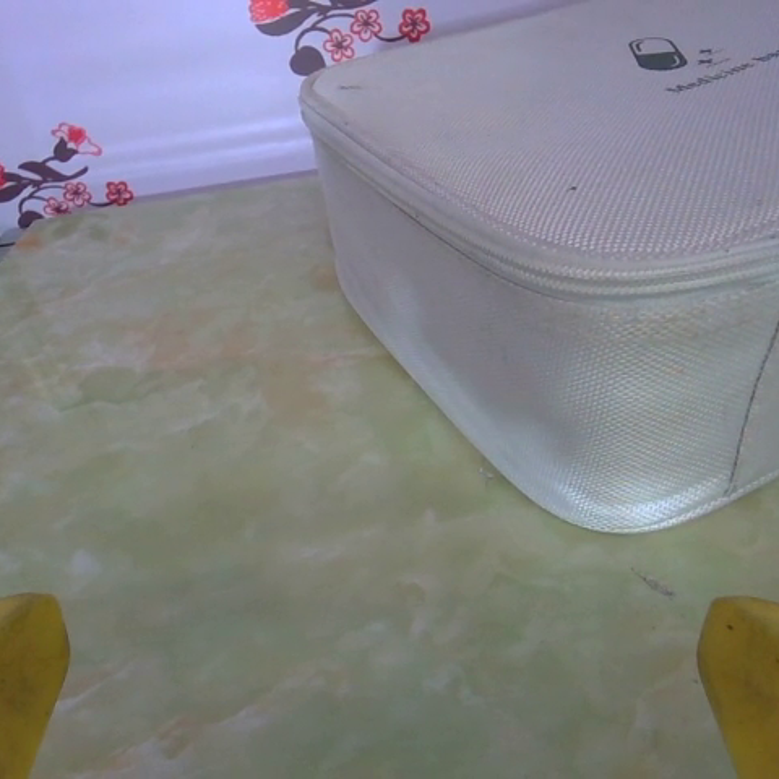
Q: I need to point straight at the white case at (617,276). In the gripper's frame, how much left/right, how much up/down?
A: right by 2.0 inches / up by 1.0 inches
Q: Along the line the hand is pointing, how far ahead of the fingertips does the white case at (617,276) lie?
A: ~2.6 inches
